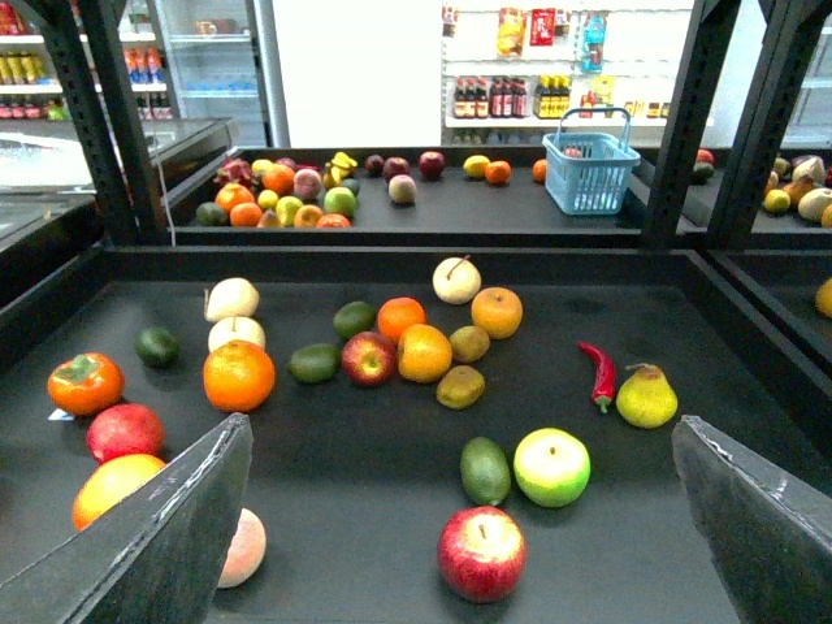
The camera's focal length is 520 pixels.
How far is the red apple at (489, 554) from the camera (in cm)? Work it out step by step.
True size: about 8.2 cm
Edges: (437, 554), (525, 554)
Size in pixels = 525 - 437 = 88 px
Depth = focal length * true size / size in pixels = 520 * 8.2 / 88 = 48.5 cm
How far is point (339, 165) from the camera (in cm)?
176.5
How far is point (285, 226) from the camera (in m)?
1.279
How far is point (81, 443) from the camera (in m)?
0.678
